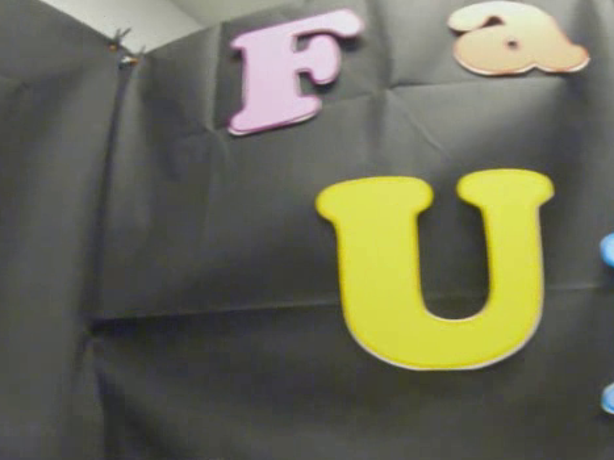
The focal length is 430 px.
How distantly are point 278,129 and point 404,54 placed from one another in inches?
11.73

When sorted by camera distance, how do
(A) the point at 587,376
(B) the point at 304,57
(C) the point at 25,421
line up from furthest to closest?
1. (B) the point at 304,57
2. (C) the point at 25,421
3. (A) the point at 587,376

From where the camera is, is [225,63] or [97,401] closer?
[97,401]

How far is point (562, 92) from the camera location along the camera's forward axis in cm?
62.2

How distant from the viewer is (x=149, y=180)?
0.84 m

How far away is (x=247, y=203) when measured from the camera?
75.1 centimetres

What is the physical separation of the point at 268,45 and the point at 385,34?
0.25 meters

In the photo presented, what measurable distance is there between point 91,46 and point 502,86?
99.6 cm

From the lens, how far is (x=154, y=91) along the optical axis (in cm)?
92.5

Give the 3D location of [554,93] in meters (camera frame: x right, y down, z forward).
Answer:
(0.431, -0.307, 0.627)

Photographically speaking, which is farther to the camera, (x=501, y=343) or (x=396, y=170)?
(x=396, y=170)

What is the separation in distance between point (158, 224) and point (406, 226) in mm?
475

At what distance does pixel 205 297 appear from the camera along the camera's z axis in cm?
72.8

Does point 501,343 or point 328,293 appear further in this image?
point 328,293

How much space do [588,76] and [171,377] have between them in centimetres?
102.1

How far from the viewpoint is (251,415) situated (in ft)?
2.12

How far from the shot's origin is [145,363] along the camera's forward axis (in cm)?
73.5

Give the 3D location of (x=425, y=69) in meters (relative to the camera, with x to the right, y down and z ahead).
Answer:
(0.216, -0.355, 0.718)

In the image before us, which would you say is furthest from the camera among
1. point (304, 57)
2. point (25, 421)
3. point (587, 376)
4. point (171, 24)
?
point (171, 24)

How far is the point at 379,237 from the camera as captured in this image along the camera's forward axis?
0.66 meters

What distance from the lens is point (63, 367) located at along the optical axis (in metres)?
0.69

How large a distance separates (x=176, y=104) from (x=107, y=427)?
82.2 centimetres

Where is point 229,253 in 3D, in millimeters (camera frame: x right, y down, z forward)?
(-137, 44, 736)
